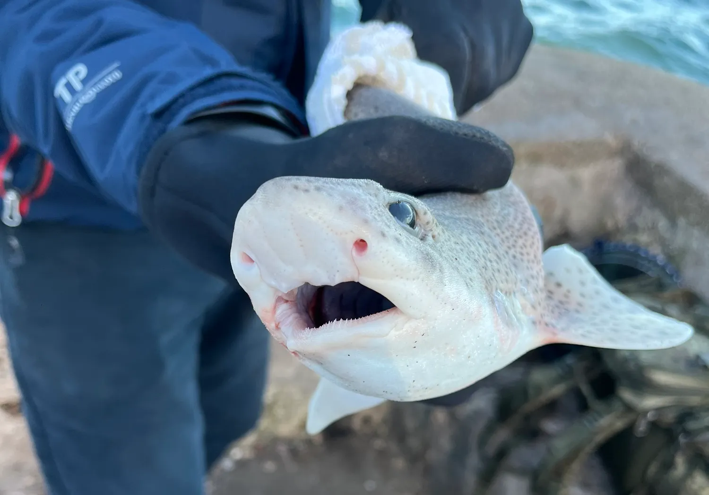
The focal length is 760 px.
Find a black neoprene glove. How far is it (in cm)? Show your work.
Pixel: (274, 147)
Edge pixels: (138, 192), (501, 141)
Size in the image = √((501 - 138)² + (192 - 141)²) = 367 px
True size ≈ 17.0 cm
Distance = focal length × true size / size in the image = 760 × 17.0 / 367 = 35.2 cm
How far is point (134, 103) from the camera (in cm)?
35.0
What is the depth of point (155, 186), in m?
0.35
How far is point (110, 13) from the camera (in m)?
0.37
